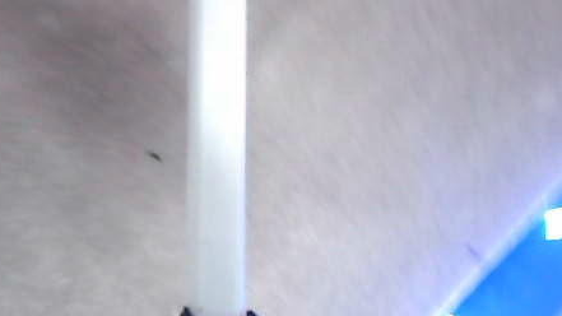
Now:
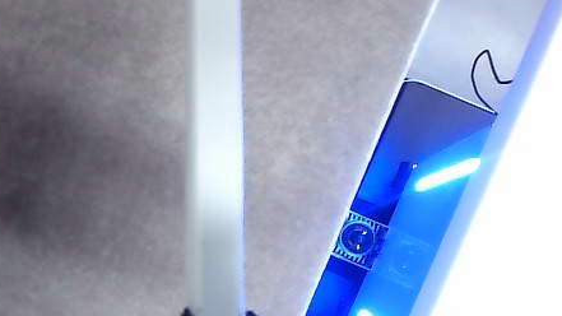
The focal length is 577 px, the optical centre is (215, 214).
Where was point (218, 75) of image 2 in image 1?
moved
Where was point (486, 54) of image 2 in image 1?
out of view
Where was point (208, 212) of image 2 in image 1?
moved
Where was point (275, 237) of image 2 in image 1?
[516, 161]
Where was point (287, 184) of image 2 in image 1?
[544, 116]
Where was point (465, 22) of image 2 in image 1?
out of view
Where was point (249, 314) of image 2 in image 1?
on the gripper
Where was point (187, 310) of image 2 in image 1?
on the gripper
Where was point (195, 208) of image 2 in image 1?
moved
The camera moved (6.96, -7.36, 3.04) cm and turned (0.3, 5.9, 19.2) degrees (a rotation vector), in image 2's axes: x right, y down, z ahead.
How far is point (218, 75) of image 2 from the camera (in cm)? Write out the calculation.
In image 1: it moved, so can't triangulate
Depth: about 11.3 cm
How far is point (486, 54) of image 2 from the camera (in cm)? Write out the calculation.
In image 1: out of view, so can't triangulate
Depth: about 107.8 cm
